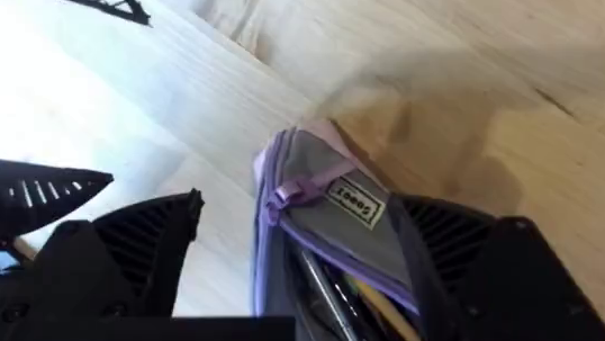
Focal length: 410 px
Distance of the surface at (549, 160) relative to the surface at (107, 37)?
350 millimetres.
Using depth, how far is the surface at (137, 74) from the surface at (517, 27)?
286 millimetres.
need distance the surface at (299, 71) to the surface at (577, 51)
182 millimetres.
